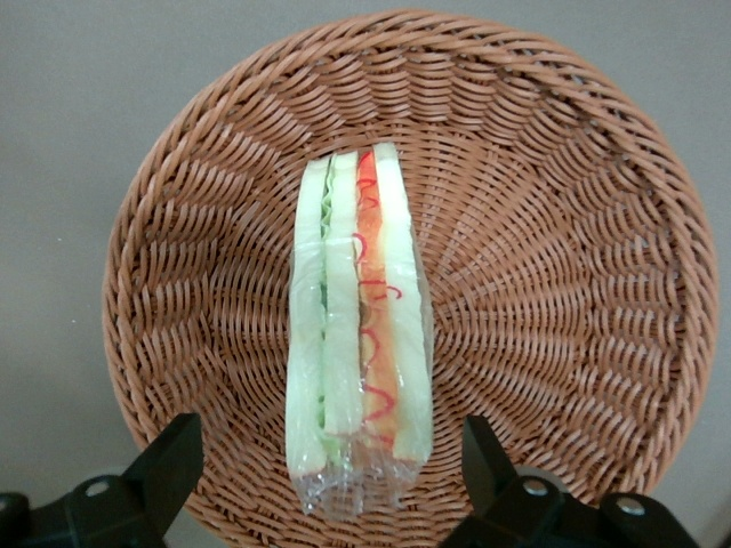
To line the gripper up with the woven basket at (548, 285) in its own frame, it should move 11.3 cm right and 3.5 cm up.
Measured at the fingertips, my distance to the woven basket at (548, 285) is 14.7 cm.
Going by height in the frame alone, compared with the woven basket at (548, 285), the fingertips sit lower.
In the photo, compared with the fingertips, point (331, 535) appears lower.
